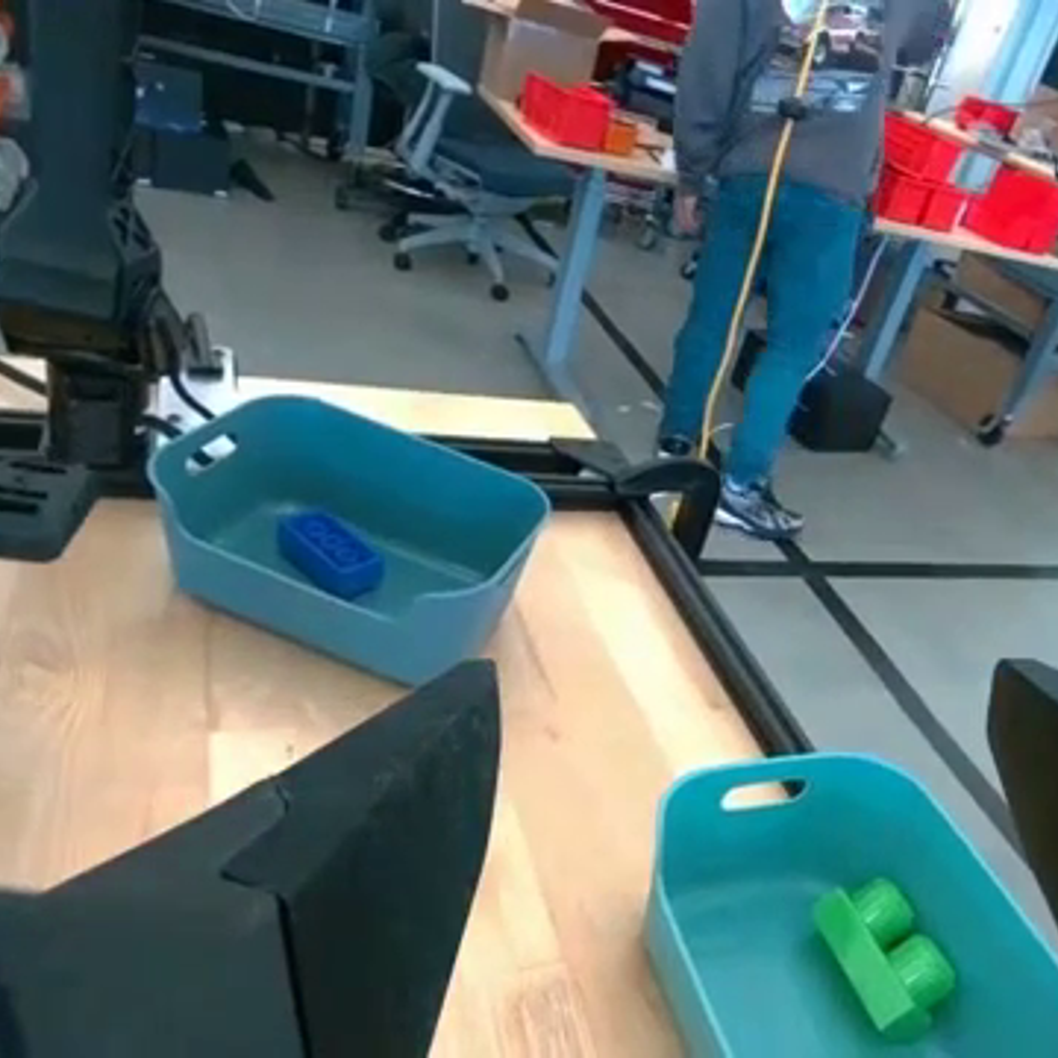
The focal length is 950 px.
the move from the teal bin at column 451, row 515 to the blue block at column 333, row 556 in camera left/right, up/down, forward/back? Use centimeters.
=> Left by 6.2 cm, down by 2.5 cm, back by 3.8 cm.
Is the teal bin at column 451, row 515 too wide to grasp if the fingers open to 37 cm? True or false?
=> False.
